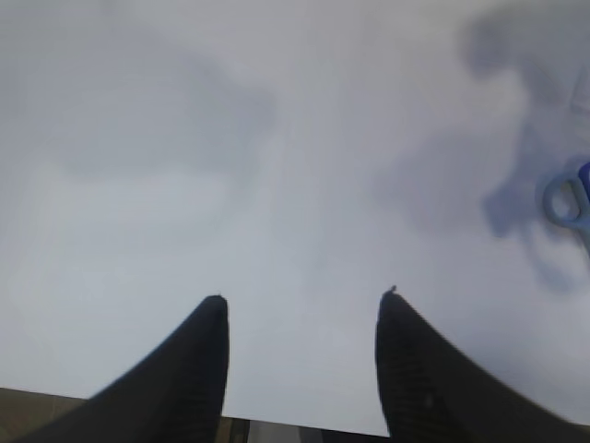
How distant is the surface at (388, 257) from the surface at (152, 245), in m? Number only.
0.145

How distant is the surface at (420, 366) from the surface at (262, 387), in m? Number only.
0.218

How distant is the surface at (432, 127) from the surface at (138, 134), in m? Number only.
0.178

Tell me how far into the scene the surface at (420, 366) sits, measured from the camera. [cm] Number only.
8.5

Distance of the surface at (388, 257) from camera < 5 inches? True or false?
false

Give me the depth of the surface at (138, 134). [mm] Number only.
265

